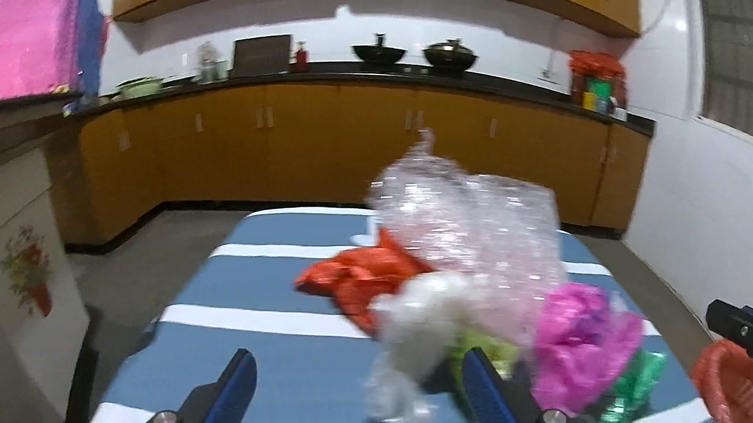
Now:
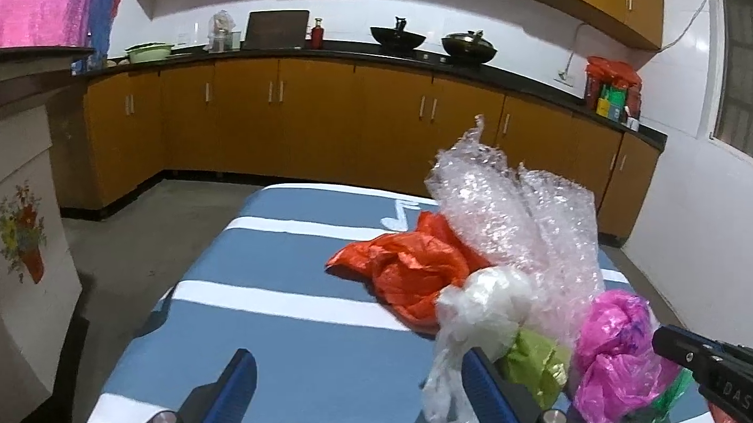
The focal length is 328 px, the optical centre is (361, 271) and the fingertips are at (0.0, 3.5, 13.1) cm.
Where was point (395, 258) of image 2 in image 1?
[349, 271]
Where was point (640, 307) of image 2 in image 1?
[600, 296]
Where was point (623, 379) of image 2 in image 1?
[582, 368]
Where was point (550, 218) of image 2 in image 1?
[495, 219]
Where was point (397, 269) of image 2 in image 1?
[354, 282]
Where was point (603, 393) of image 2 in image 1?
[560, 383]
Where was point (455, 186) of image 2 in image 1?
[398, 199]
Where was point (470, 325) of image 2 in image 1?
[407, 328]
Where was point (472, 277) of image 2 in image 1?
[407, 283]
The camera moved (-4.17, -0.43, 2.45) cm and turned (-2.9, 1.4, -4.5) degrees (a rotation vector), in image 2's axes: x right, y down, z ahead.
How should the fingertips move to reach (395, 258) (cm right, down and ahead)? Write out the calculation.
In image 1: (349, 271)
Lens distortion: small
With the camera's turn undone = (349, 271) rotated by (2.9, -1.4, 4.5) degrees = (342, 253)
Disparity in x = 342 - 395 = -53 px
Pixels from centre = 342 - 361 = -19 px
Depth = (focal length × move right - pixels from centre × move ahead) / disparity = (328 × (-4.17) - (-19) × 2.45) / (-53) = (-1367.76 - (-46.55)) / (-53) = -1321.21 / (-53) = 24.9 cm
Right of the camera = (x - centre x) × depth / focal length = (395 - 361) × 24.9 / 328 = 2.6 cm
Down from the camera = (y - centre y) × depth / focal length = (258 - 271) × 24.9 / 328 = -1.0 cm
From the fingertips = (right, down, depth) - fingertips = (2.6, -1.0, 24.9) - (0.0, 3.5, 13.1) = (2.6, -4.5, 11.8) cm
Between the fingers? no
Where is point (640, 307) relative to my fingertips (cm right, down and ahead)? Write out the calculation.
In image 1: (600, 296)
Lens distortion: too large to triangulate
Depth by eye ≈ 17.6 cm
Right of the camera ≈ 20.8 cm
Down from the camera ≈ 2.6 cm
From the fingertips = (right, down, depth) - fingertips = (20.8, 2.6, 17.6) - (0.0, 3.5, 13.1) = (20.8, -0.9, 4.5) cm
Between the fingers? no
